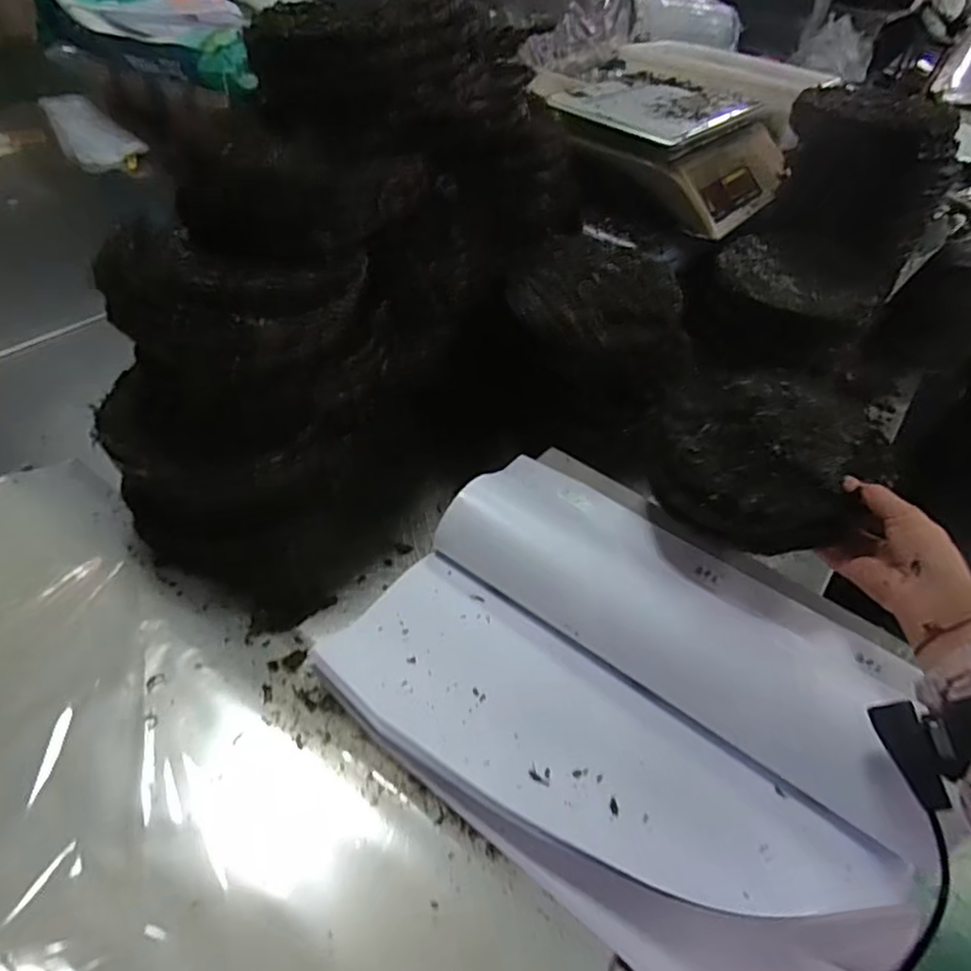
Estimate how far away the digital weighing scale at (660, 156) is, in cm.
97.3
